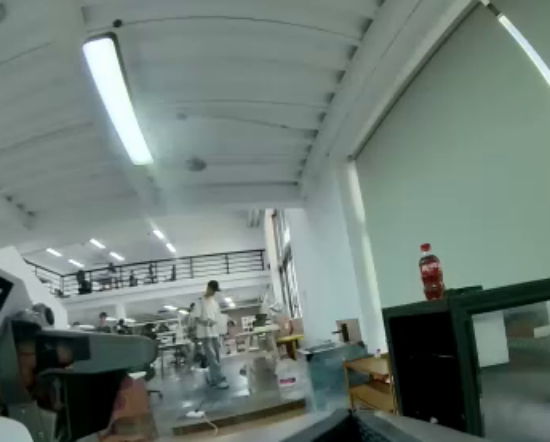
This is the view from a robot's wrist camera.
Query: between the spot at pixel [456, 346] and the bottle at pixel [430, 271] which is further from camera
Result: The more distant is the bottle at pixel [430, 271].
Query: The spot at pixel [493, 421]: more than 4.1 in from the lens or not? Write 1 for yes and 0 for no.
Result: 1
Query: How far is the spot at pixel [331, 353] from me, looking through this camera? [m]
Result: I'd estimate 1.683 m.
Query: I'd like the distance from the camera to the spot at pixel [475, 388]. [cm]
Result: The depth is 27.4 cm.
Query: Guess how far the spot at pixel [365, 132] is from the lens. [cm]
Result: 216.8 cm.
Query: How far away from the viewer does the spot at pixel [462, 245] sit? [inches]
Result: Its depth is about 42.8 in.
